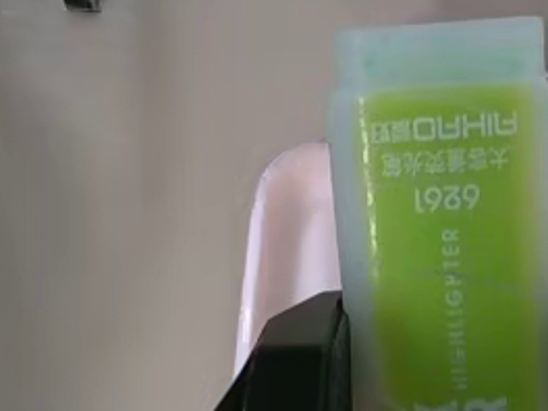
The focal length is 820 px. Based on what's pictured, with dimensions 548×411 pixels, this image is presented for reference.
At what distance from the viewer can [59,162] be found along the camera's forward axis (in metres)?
0.221

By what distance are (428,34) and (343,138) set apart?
0.015 metres

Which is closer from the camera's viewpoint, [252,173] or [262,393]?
[262,393]

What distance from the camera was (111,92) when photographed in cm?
22.9

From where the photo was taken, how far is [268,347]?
8.1cm

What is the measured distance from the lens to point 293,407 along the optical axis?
0.071m

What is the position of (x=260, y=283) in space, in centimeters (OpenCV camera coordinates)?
(-0.3, 1.8, 18.9)

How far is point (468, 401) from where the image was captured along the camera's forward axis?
0.284ft

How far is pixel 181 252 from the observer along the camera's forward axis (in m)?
0.209

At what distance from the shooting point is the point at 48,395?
0.195 metres

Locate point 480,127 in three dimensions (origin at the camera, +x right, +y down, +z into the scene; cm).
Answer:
(2.2, -0.9, 8.7)

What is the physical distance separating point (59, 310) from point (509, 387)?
0.461 ft

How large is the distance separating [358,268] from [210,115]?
14.1 centimetres

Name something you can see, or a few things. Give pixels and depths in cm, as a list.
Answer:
- lime-green marker (441, 368): 8.7 cm

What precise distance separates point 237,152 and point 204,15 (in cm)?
4.5

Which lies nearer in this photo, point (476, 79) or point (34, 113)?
point (476, 79)

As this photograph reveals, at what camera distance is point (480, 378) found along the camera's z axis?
0.283 feet
